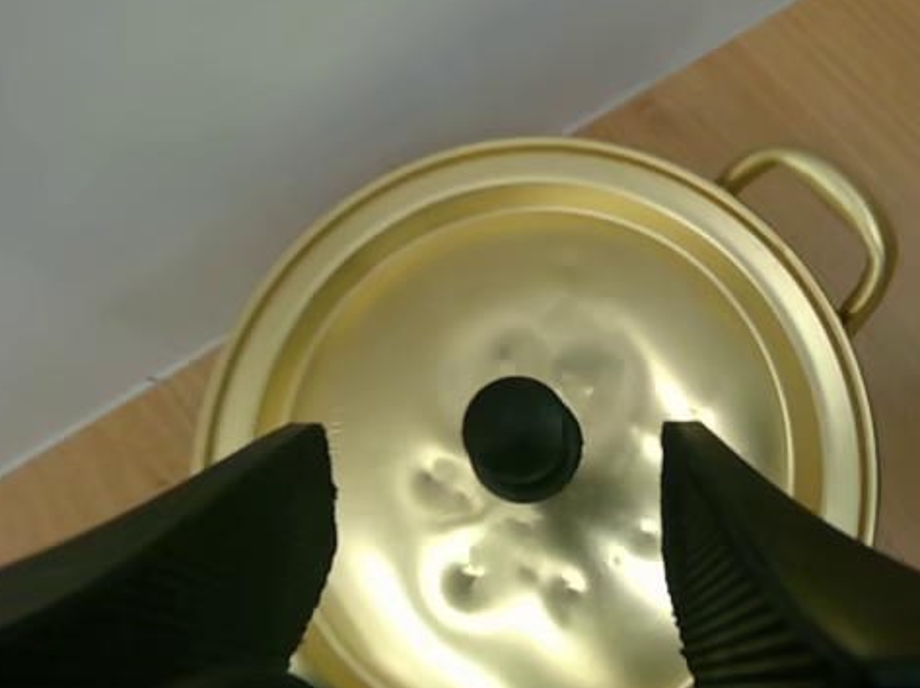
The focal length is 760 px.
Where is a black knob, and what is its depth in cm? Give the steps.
Pixel: (520, 432)
Edges: (476, 395), (565, 484)
Span in pixels = √((565 - 476)² + (484 - 395)²) = 126 px
True span ≈ 3.0 cm
Depth = focal length · true span / span in pixels = 760 · 3.0 / 126 = 18.1 cm
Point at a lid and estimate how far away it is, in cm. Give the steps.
Pixel: (495, 325)
Edges: (316, 673), (749, 214)
Span in pixels = √((749 - 316)² + (673 - 214)²) = 631 px
True span ≈ 16.0 cm
Depth = focal length · true span / span in pixels = 760 · 16.0 / 631 = 19.3 cm
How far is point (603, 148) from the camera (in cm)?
21.6
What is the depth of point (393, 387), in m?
0.20
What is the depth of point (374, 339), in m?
0.21
